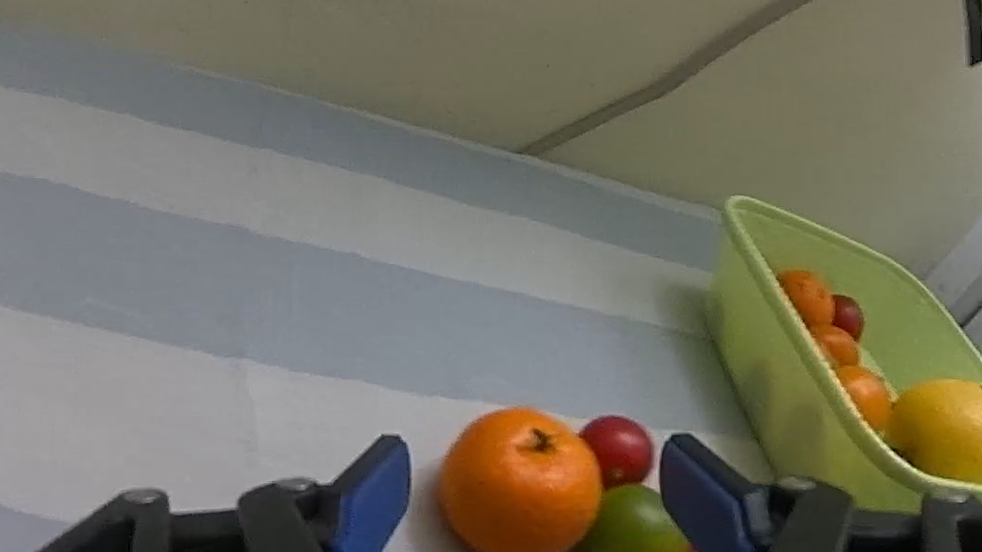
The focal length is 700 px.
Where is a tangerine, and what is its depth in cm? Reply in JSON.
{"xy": [520, 482], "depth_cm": 16.5}
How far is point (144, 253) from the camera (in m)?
0.200
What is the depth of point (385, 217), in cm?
28.0
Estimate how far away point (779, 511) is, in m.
0.105
